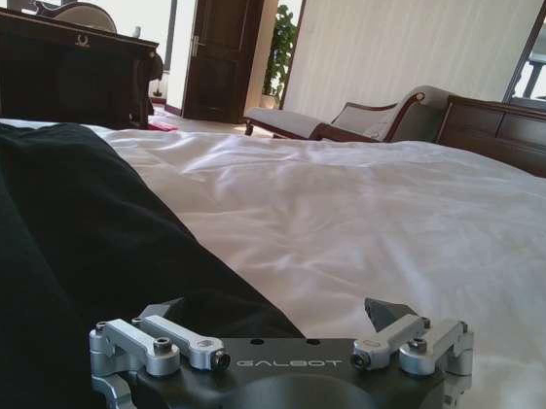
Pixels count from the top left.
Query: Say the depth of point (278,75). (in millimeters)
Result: ~5443 millimeters
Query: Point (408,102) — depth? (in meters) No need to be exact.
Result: ~2.79 meters
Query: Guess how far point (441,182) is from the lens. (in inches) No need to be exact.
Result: ~30 inches
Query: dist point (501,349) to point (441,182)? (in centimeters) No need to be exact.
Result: ~53 centimeters
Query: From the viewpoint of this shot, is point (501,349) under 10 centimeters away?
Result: no
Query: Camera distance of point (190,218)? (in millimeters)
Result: ~365 millimeters
